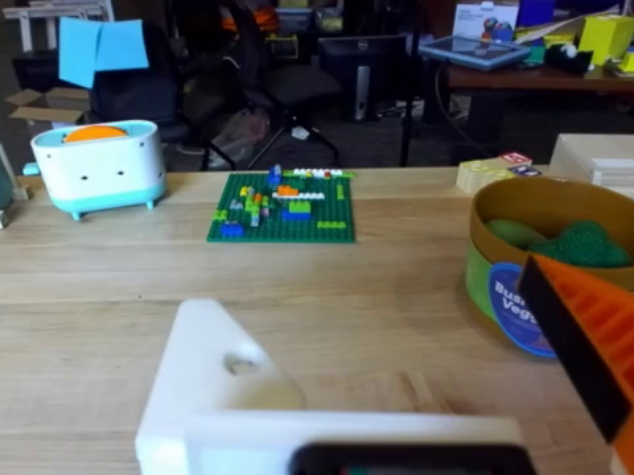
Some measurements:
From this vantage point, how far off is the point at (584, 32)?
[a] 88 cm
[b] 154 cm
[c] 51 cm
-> b
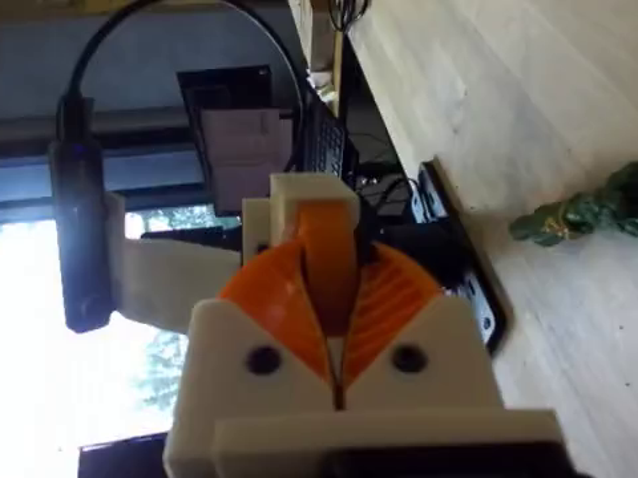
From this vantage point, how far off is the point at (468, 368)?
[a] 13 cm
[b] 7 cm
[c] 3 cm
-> a
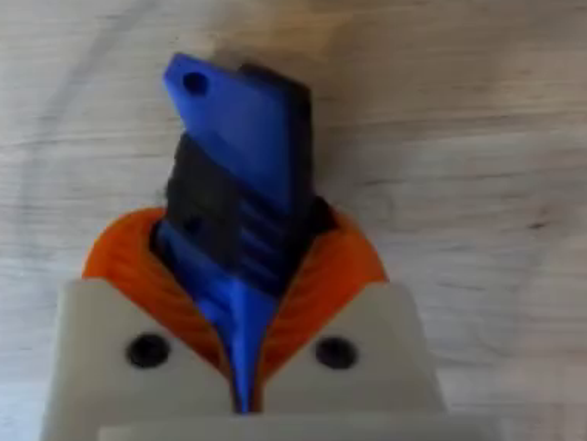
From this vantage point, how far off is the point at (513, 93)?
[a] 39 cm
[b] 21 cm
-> b
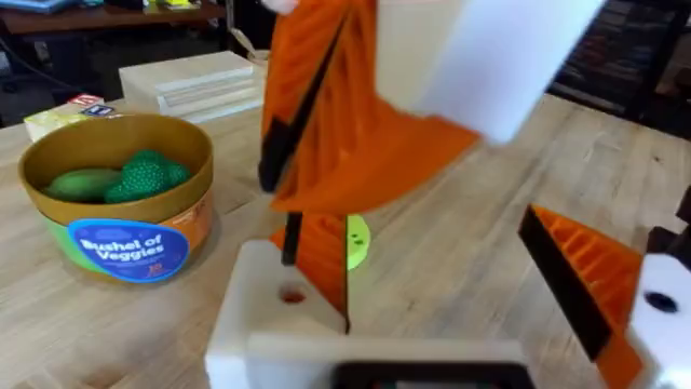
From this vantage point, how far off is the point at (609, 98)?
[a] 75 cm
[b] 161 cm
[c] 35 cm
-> b
